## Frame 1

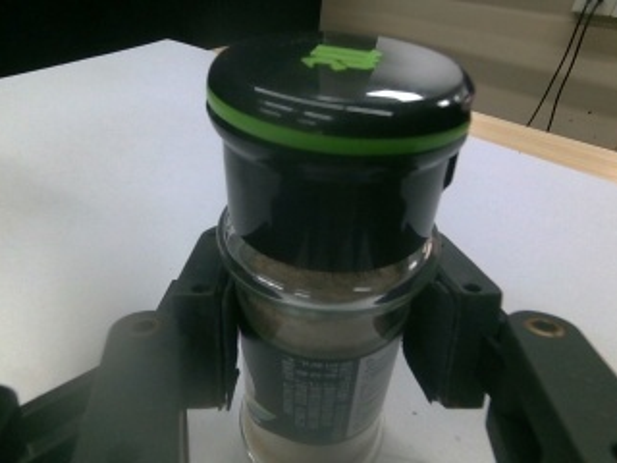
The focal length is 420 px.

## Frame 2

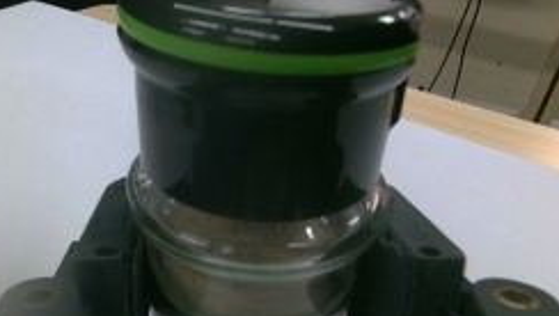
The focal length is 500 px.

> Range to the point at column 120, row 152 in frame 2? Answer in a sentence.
It's roughly 27.4 centimeters from the lens.
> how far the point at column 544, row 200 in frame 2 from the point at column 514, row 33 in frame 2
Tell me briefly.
117.0 centimeters
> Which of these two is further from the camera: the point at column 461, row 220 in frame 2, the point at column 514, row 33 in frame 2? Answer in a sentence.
My answer is the point at column 514, row 33 in frame 2.
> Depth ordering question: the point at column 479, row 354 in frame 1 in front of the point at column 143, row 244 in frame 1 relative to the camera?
Yes.
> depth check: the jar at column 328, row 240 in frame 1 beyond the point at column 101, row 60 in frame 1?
No.
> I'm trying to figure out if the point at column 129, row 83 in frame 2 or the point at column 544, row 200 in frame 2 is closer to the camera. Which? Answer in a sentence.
That would be the point at column 544, row 200 in frame 2.
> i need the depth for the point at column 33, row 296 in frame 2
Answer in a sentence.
The point at column 33, row 296 in frame 2 sits about 6.1 centimeters away.
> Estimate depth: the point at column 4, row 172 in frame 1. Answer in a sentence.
That's 23.6 centimeters.
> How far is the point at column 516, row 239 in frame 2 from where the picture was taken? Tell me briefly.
Around 24.9 centimeters.
